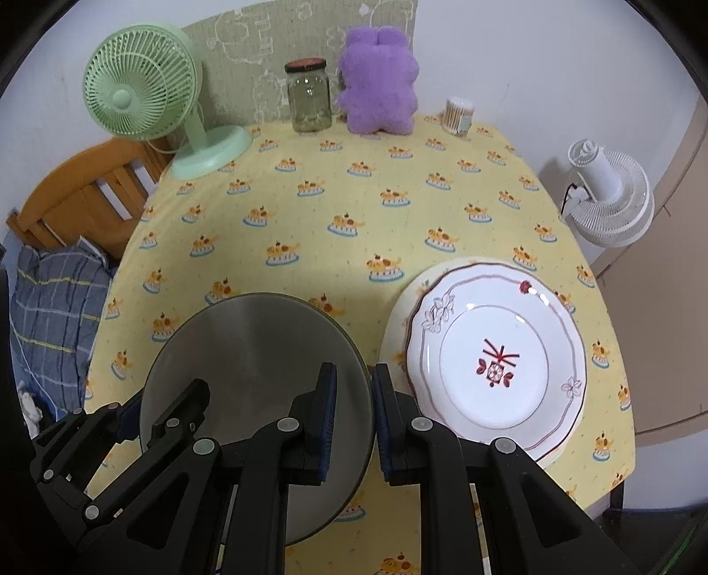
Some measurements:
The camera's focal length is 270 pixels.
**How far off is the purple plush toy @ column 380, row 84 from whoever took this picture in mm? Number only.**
339

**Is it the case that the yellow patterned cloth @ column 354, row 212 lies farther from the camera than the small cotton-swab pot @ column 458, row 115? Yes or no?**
no

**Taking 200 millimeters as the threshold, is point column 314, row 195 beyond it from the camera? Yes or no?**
yes

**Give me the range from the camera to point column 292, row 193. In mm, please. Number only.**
347

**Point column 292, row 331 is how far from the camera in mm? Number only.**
144

